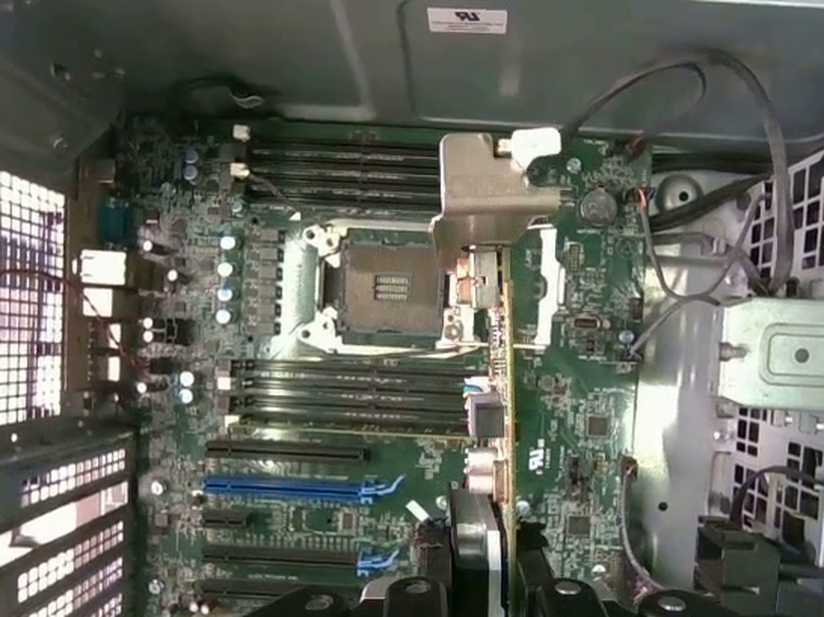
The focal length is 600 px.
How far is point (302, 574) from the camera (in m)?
0.342
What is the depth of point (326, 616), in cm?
9.9
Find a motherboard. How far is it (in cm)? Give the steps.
Pixel: (334, 377)
Edge pixels: (138, 388), (635, 394)
Apparent span = √((635 - 138)² + (394 - 388)²) = 497 px
Physical span ≈ 27.8 cm
Depth = focal length · physical span / apparent span = 600 · 27.8 / 497 = 33.6 cm
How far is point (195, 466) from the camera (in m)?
0.340
